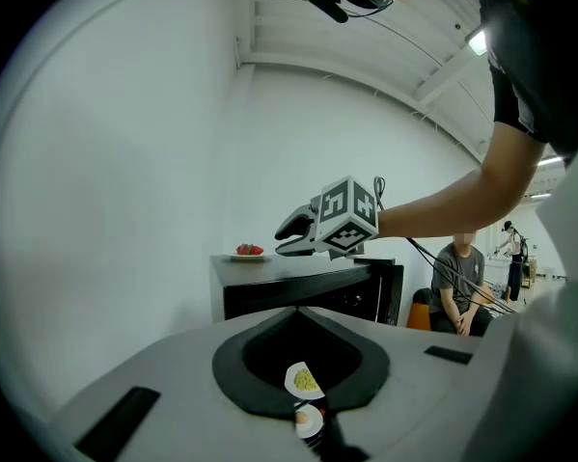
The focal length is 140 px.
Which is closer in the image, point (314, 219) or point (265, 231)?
point (314, 219)

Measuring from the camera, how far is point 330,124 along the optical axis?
3.305ft

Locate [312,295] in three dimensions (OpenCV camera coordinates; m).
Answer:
(0.035, 0.099, 0.209)

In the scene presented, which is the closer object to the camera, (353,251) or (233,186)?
(353,251)

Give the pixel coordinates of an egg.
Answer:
(301,418)

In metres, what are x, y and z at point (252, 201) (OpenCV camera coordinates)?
(-0.231, -0.189, 0.899)

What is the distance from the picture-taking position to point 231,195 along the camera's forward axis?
88.0 cm

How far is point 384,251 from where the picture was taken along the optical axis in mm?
1019

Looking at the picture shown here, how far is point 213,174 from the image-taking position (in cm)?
86.2

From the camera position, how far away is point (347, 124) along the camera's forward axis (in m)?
1.028

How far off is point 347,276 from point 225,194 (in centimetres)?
85.9

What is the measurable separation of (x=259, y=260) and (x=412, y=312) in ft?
5.089

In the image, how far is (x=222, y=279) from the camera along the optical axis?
6.58 inches

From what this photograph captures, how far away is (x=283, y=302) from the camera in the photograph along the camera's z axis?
0.181 metres

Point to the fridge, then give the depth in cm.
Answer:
(275, 296), 17.6 cm

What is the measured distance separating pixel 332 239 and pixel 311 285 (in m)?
0.076

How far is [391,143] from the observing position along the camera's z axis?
107.7 centimetres

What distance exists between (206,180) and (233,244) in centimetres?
44.8

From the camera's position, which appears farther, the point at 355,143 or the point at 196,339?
the point at 355,143
